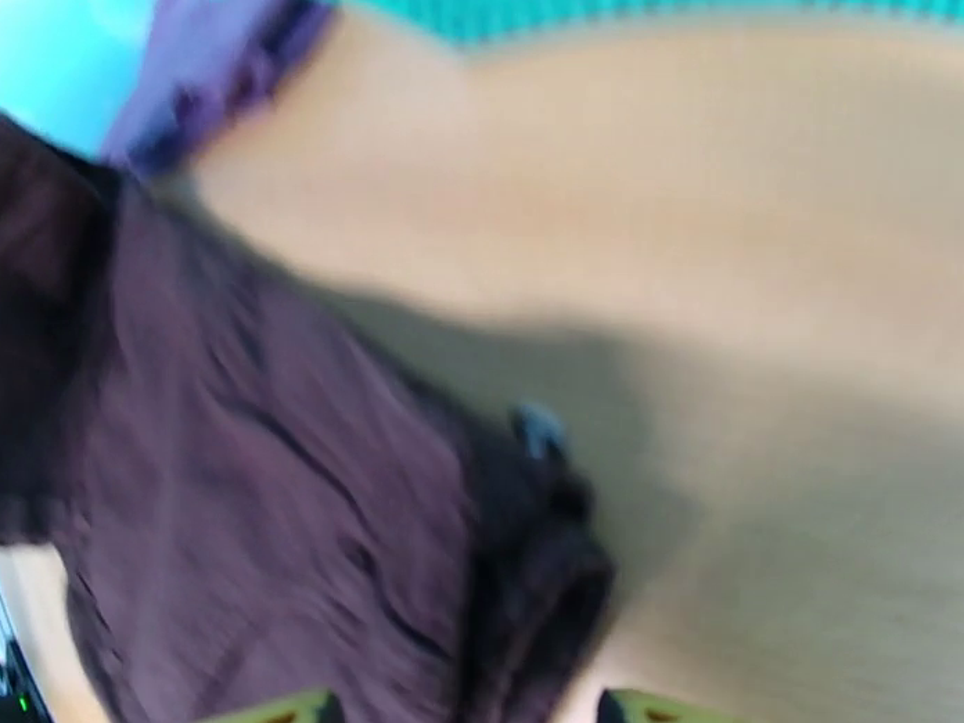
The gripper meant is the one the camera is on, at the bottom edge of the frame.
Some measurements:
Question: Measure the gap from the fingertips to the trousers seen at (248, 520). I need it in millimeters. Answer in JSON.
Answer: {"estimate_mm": 122}

